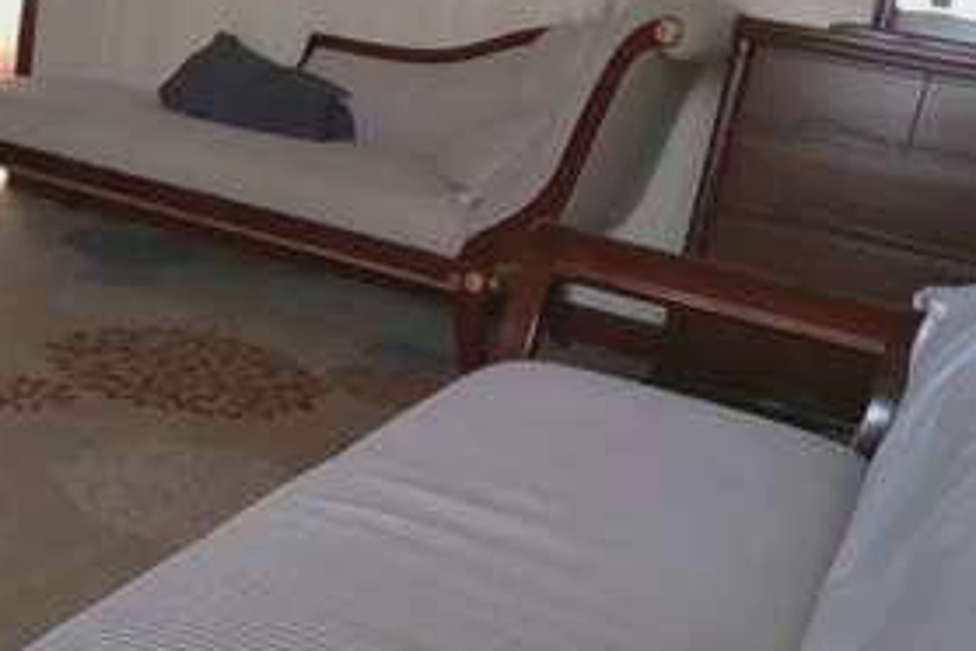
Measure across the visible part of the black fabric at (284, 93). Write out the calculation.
Actual size ≈ 45.0 cm
Opposite edges: (179, 67), (349, 109)
Apparent size = √((349 − 179)² + (109 − 67)²) = 175 px
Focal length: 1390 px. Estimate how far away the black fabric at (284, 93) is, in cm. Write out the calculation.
Depth = focal length × actual size / apparent size = 1390 × 45.0 / 175 = 357.4 cm
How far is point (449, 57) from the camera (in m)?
3.535
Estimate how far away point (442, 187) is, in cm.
314.1
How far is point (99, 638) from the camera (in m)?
0.842
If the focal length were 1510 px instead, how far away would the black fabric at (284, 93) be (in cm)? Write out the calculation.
Depth = focal length × actual size / apparent size = 1510 × 45.0 / 175 = 388.3 cm
